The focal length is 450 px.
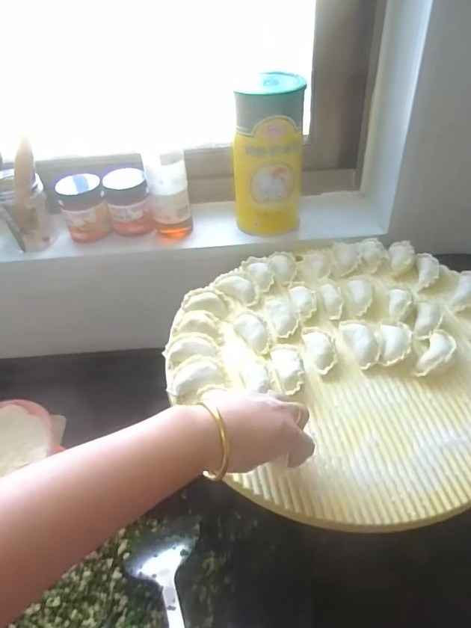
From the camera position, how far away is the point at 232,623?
19.64 inches

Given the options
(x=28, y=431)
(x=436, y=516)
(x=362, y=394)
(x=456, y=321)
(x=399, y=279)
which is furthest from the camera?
(x=28, y=431)

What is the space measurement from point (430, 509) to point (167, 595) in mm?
277

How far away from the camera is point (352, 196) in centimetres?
77.4

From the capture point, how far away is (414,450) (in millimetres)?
431

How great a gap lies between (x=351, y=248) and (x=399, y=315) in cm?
14.4

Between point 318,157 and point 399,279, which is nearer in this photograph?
point 399,279

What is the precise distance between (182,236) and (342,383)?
1.165ft

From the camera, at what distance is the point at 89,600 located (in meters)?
0.517

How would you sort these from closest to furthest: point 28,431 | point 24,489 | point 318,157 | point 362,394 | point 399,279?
point 24,489, point 362,394, point 399,279, point 28,431, point 318,157

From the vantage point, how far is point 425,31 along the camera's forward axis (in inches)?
20.23

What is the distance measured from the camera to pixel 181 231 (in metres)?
0.713

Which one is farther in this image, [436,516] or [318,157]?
[318,157]

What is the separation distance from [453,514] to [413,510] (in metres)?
0.033

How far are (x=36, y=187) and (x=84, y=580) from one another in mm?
524

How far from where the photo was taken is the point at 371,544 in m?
0.573

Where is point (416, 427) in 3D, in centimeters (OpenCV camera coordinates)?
(17.9, 11.2, 44.7)

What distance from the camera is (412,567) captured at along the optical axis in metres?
0.555

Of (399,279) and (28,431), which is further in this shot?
(28,431)

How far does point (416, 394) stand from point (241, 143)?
0.389 metres

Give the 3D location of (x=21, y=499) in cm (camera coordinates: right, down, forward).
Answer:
(-11.5, 9.9, 24.3)

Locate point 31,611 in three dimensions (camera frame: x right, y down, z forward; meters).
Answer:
(-0.221, 0.322, 0.491)

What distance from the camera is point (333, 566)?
57.0cm
